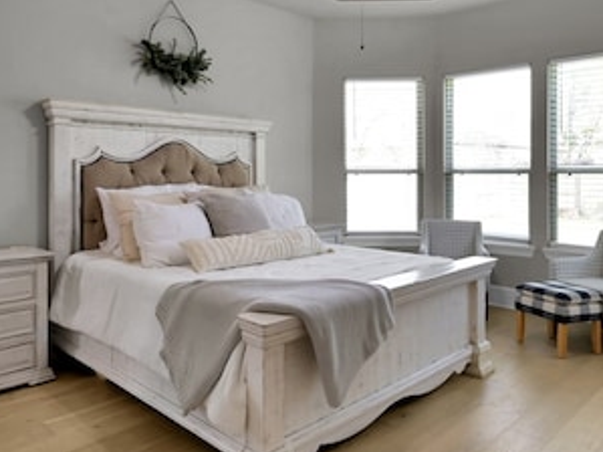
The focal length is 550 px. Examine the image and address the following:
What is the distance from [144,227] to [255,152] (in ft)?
5.74

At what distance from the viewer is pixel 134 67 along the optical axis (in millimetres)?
3685

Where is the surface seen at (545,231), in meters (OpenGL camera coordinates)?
(2.00, -0.01, -4.81)

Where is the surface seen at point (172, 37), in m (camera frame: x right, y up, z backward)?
(-0.97, 1.41, -3.92)

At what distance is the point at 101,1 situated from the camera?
3.46m

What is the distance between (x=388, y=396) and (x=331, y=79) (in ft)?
11.0

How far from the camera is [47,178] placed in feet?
10.7

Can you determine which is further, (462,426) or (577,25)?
(577,25)

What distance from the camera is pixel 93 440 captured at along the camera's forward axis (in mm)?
2474

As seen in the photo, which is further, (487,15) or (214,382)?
(487,15)

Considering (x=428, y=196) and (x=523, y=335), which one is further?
(x=428, y=196)

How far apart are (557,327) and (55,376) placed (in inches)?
122

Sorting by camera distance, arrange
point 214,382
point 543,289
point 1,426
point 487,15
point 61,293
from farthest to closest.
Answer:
point 487,15
point 543,289
point 61,293
point 1,426
point 214,382

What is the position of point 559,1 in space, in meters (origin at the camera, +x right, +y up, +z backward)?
(2.09, 1.85, -4.54)

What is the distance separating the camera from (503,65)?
15.9 feet

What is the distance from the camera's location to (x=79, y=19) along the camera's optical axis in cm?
335

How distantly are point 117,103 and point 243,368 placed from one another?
228cm

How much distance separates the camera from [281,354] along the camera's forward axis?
6.79ft

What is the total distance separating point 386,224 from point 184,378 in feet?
11.3

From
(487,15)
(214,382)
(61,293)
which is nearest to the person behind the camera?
(214,382)

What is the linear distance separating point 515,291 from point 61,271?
12.2 ft

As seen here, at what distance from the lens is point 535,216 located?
191 inches

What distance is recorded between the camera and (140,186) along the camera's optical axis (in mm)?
3576
